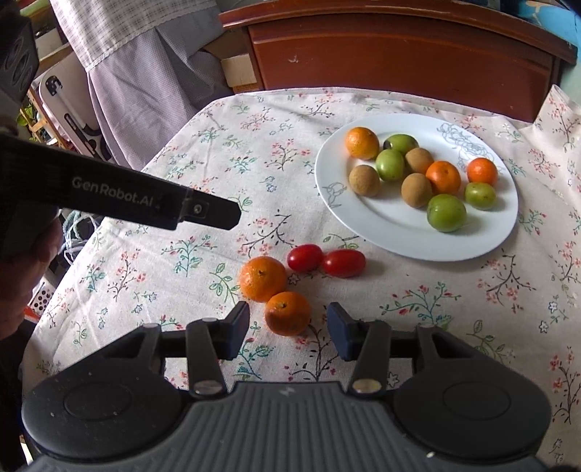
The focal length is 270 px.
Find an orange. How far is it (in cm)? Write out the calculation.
Pixel: (287, 312)
Endpoints: (264, 313), (311, 313)
Span in pixels = 311 - 264 = 47 px
Actual span ≈ 2.9 cm
Depth = focal length * actual span / span in pixels = 270 * 2.9 / 47 = 16.7 cm
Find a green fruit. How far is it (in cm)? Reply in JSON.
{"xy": [446, 212], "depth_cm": 17.6}
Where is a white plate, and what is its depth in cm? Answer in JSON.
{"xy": [382, 220], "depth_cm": 20.7}
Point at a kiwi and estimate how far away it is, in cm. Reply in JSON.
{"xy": [364, 179], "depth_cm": 21.4}
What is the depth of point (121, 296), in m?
0.224
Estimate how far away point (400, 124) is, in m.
0.275
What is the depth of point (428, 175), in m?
0.208
